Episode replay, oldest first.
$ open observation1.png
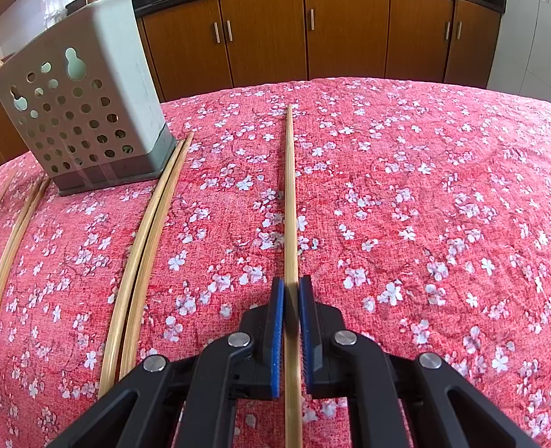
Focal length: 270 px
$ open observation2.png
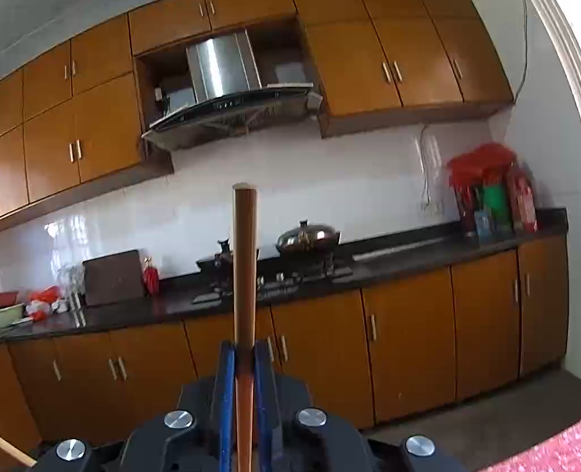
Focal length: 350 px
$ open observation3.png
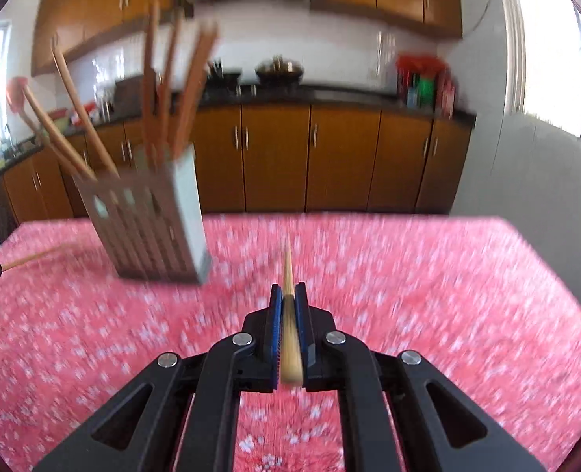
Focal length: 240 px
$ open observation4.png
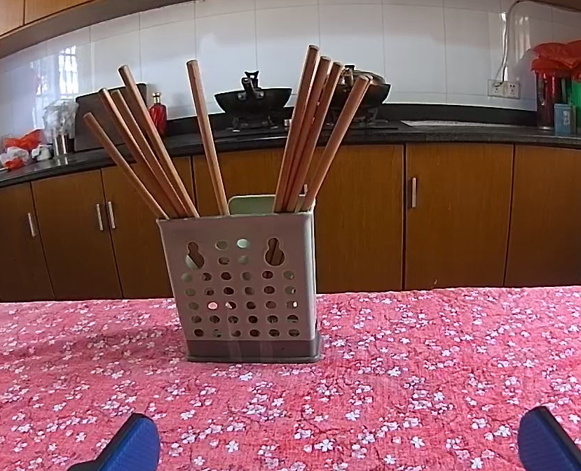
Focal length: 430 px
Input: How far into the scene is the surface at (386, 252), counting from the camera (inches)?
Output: 60.9
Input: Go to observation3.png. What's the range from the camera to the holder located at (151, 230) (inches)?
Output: 8.7
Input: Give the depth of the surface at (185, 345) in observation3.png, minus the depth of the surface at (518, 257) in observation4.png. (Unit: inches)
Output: -51.6
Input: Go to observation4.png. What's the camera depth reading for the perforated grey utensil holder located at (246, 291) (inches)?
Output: 14.5
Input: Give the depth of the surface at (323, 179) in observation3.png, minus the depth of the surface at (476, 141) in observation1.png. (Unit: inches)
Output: 48.6
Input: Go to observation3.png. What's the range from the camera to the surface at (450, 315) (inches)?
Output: 8.8
